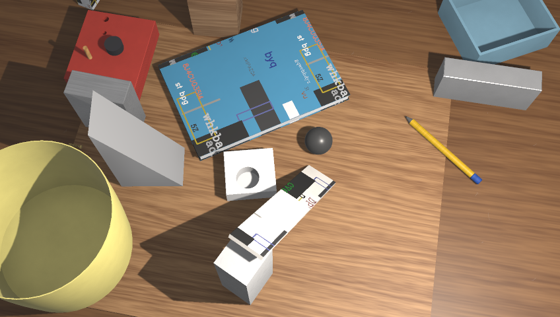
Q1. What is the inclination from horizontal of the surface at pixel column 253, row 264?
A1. About 0°

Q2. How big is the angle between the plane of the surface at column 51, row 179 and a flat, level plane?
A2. About 86°

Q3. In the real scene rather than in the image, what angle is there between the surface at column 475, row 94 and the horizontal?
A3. About 90°

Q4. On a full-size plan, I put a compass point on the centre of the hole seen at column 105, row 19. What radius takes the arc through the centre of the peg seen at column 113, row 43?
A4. About 54 mm

